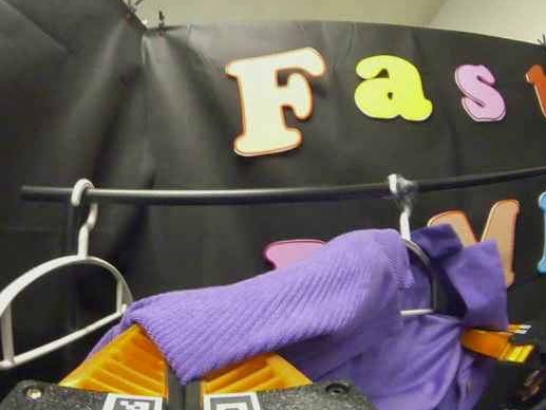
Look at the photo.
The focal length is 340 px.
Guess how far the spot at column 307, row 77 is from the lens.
About 825 mm.
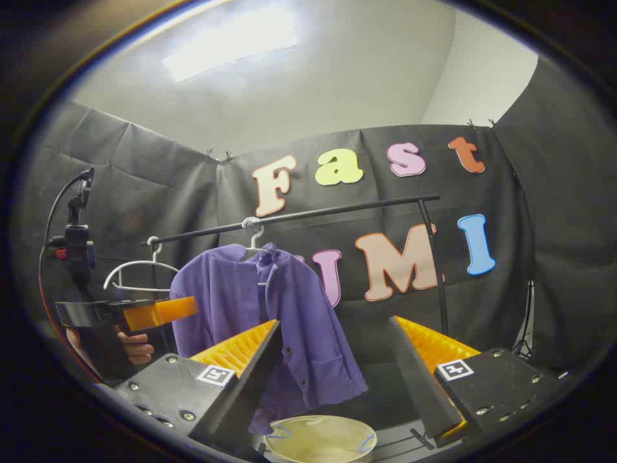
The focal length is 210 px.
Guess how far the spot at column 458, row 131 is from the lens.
About 1007 mm.
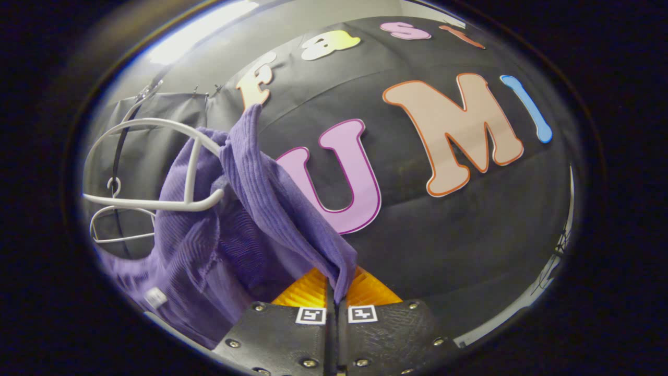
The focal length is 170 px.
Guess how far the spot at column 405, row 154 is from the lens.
About 340 mm.
